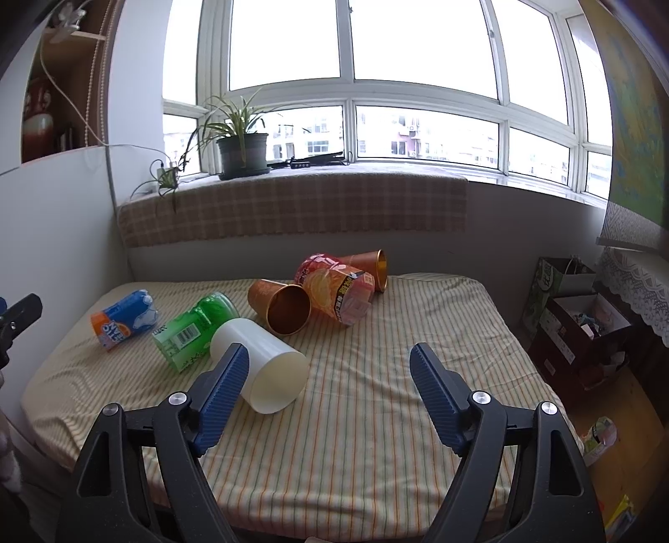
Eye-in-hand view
Question: Work out which of the copper cup located at <280, 307> and the striped cloth table located at <376, 439> is closer to the camera.
Answer: The striped cloth table.

Question: Guess how far the potted plant located at <243, 155> is from the lens.
Answer: 56.7 centimetres.

Question: Estimate the true distance between the white cup located at <268, 368> and the copper cup located at <280, 307>.
Answer: 16.5 centimetres.

Question: Is the red printed cup located at <337, 288>'s width under 3.2 centimetres?
Answer: No.

Question: ok so the green cup located at <192, 330> and the checked cloth located at <293, 205>, which one is further away from the camera in this shot
Answer: The checked cloth.

Question: Quick one: the white cup located at <268, 368> or the blue-and-orange cup located at <123, 320>, which is farther out from the camera?
Answer: The blue-and-orange cup.

